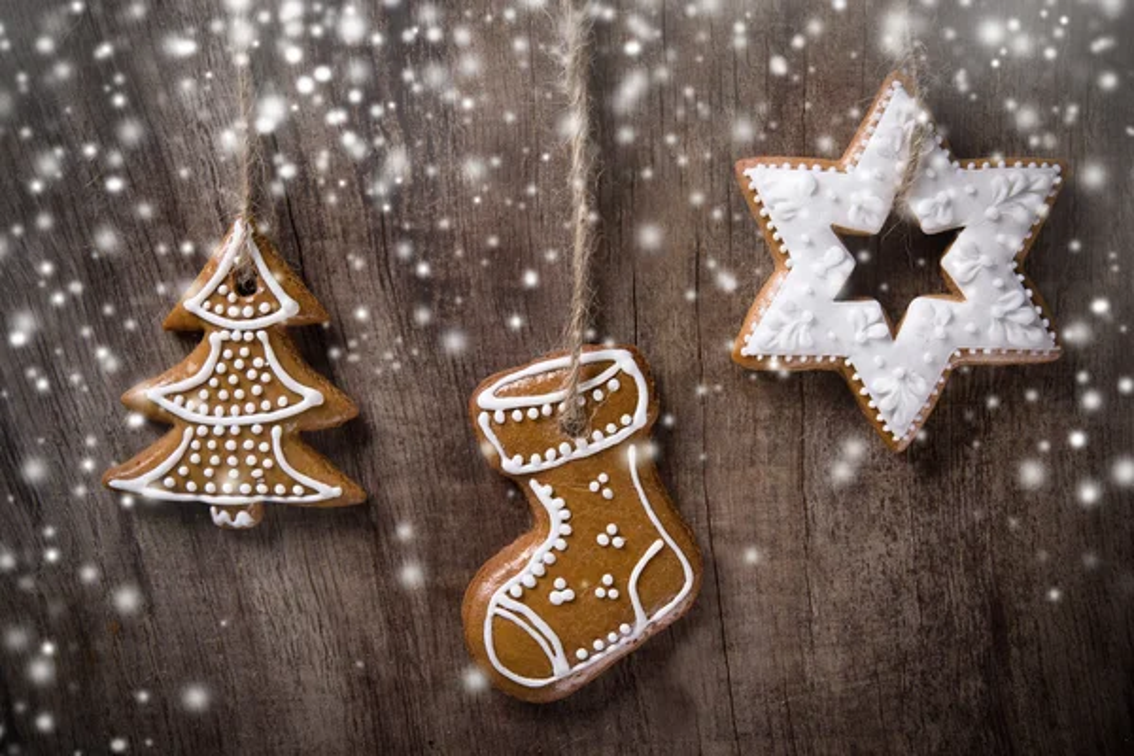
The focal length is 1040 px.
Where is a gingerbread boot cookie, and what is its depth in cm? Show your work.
Location: (577, 532)
Edges: (566, 694), (588, 350)
Size in the image = sqrt((588 - 566)**2 + (694 - 350)**2) = 345 px
Actual size ~ 7.7 cm
Depth = focal length * actual size / size in the image = 1040 * 7.7 / 345 = 23.2 cm
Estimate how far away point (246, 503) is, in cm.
23.0
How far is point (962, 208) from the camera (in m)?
0.23
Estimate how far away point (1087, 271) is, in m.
0.25
